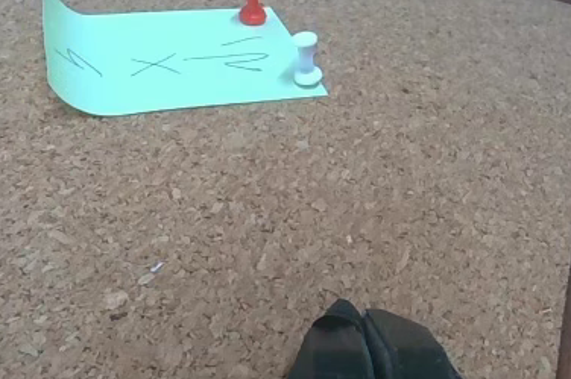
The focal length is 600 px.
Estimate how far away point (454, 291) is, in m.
0.119
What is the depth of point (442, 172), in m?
0.144
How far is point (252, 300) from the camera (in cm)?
11.1
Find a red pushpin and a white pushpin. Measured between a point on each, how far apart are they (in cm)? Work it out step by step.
Red pushpin: at (254, 0), depth ≈ 17.6 cm
White pushpin: at (306, 59), depth ≈ 15.5 cm
Offset in the image plane ≈ 3.0 cm
Depth offset = 17.6 - 15.5 = 2.1 cm
Distance = √(offset in the image plane² + depth offset²) = √(3.0² + 2.1²) = 3.7 cm
